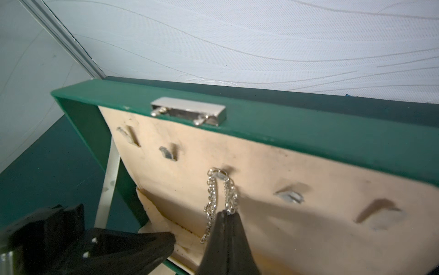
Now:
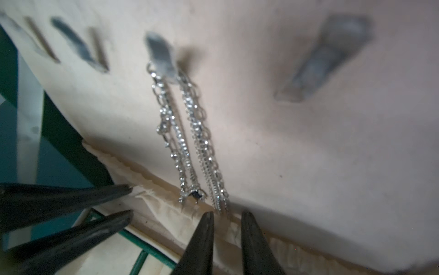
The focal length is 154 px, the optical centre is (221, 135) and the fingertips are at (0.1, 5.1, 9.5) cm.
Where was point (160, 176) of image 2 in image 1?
[190, 225]
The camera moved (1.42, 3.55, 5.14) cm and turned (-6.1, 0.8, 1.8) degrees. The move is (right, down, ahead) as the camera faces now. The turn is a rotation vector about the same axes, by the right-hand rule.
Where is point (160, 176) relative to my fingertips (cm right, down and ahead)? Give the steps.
In image 1: (190, 225)
Lens distortion: small
Without the rotation = (190, 225) rotated by (6.1, -0.8, -1.8) degrees = (192, 205)
Disparity in x = 192 - 160 = 32 px
Pixels from centre = 192 - 221 = -29 px
Depth = (focal length * move right - pixels from centre * move ahead) / disparity = (154 * 1.42 - (-29) * 5.14) / 32 = (218.68 - (-149.06)) / 32 = 367.74 / 32 = 11.5 cm
Right of the camera ~ -4.5 cm
Down from the camera ~ 2.8 cm
From the fingertips = (right, down, depth) - fingertips = (-4.5, 2.8, 11.5) - (0.1, 5.1, 9.5) = (-4.6, -2.3, 2.0) cm
Would the fingertips close on that exact spot? no
